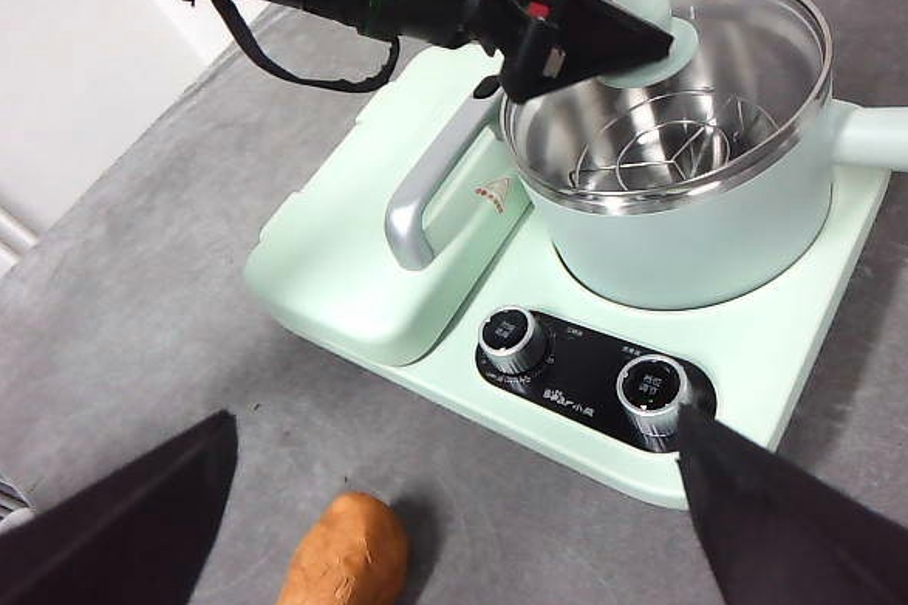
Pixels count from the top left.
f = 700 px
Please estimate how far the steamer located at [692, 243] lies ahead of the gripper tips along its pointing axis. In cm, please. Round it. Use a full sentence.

In the pointing direction, the distance still to close between the jaws and the steamer located at [692, 243] is 20 centimetres.

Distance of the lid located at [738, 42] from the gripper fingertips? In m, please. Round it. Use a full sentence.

The gap between the jaw tips and the lid located at [738, 42] is about 0.30 metres.

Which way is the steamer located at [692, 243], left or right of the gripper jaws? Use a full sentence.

The side of the gripper that the steamer located at [692, 243] is on is the right.

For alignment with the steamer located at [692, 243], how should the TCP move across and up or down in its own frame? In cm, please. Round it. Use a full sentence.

The gripper should go 11 centimetres to the right and 4 centimetres down.

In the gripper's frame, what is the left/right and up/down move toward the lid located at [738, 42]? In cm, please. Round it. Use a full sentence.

The gripper should go 14 centimetres to the right and 5 centimetres up.

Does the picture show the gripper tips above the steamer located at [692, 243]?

No.

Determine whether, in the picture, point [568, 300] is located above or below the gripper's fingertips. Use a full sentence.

In the picture, point [568, 300] is above the gripper's fingertips.

